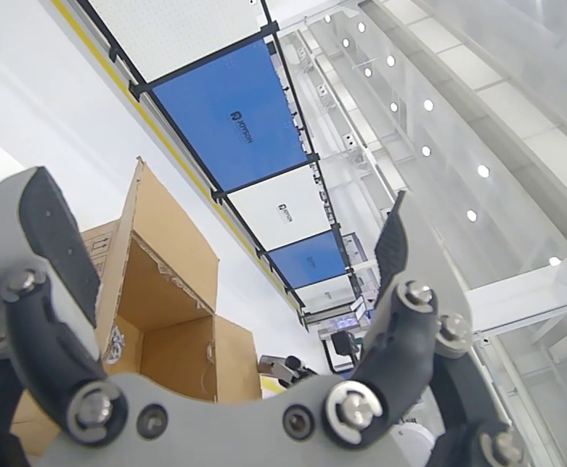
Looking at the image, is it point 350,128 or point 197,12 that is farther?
point 350,128

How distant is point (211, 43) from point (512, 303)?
513.2 centimetres

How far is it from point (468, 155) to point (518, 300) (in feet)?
7.956

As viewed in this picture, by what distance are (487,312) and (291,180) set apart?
347.6 cm

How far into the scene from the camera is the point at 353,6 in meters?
6.556

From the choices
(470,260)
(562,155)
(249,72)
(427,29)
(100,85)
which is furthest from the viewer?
(470,260)

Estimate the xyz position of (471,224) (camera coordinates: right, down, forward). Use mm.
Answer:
(3423, -196, 6974)

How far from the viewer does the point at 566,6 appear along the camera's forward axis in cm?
401.4

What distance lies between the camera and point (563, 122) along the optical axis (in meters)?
4.973

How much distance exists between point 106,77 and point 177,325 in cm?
204.1

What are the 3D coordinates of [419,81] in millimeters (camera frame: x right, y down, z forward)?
(2459, -2747, 6337)

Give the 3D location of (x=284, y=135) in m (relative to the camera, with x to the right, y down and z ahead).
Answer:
(0.016, -0.900, 3.141)

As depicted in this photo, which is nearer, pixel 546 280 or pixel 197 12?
pixel 197 12

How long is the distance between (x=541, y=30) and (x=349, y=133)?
347.9 centimetres

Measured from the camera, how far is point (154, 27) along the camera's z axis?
2028 millimetres

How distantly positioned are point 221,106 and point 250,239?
6.893 ft

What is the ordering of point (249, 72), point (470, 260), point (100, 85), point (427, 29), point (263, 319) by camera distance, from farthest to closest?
point (470, 260), point (427, 29), point (263, 319), point (249, 72), point (100, 85)

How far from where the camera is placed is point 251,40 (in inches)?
90.22

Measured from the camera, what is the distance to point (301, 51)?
293.43 inches

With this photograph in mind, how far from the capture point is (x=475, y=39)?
5.531 m

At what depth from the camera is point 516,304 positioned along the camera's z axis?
17.092ft

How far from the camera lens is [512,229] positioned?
6.136 metres

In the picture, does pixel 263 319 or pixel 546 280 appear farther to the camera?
pixel 546 280
